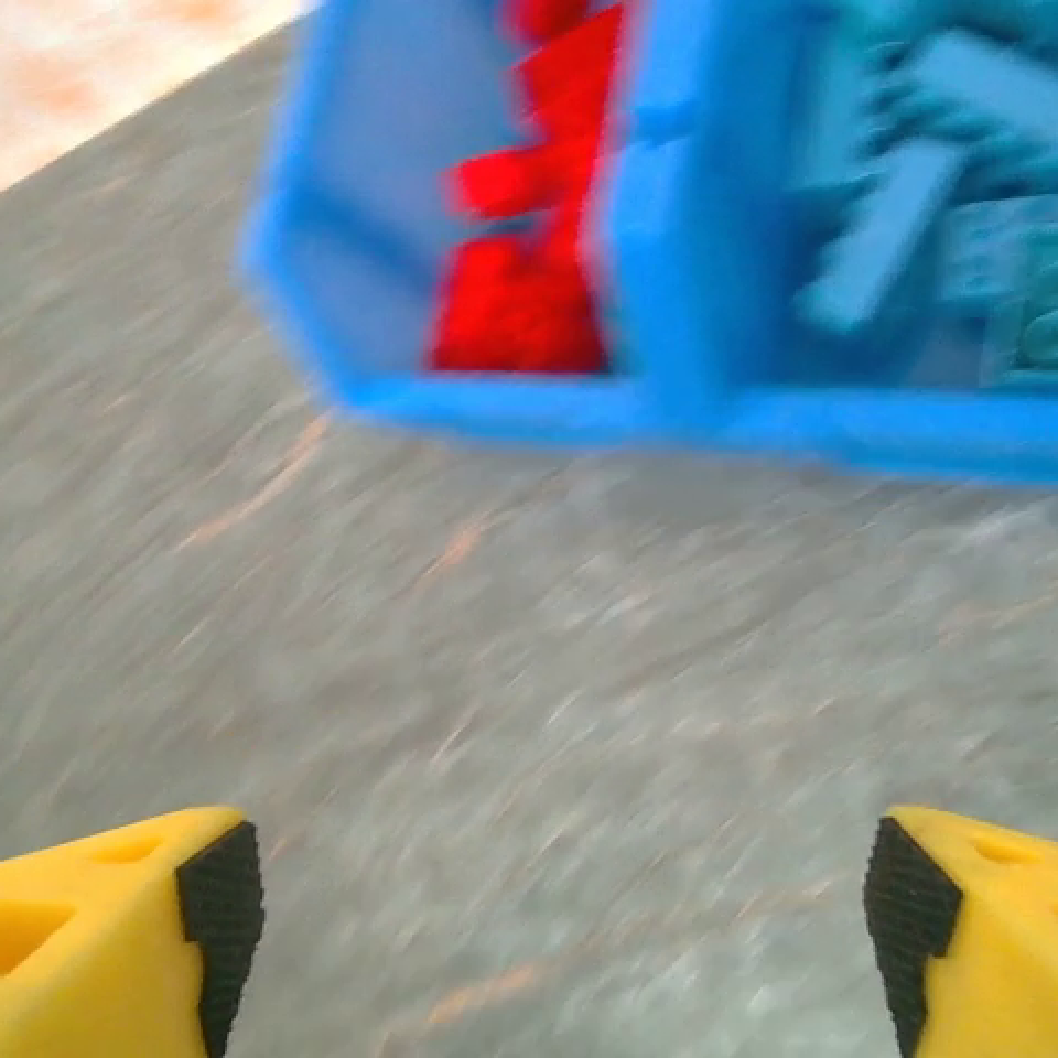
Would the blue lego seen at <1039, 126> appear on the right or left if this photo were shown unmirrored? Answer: Right.
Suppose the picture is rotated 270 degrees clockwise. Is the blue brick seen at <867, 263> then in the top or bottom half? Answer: Top.
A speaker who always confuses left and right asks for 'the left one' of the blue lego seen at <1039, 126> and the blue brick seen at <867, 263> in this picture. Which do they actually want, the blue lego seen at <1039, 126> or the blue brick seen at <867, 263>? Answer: The blue lego.
